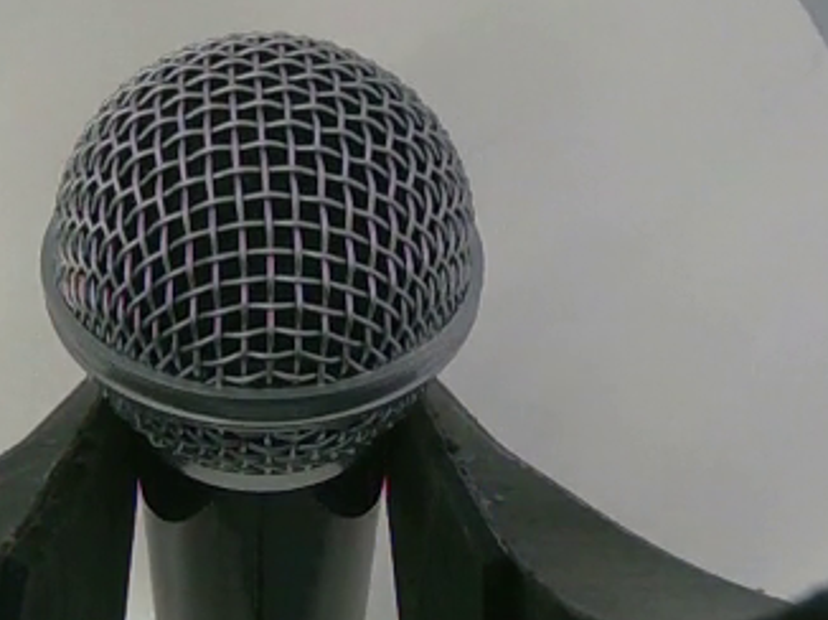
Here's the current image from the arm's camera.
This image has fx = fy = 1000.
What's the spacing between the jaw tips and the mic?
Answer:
around 2.1 inches
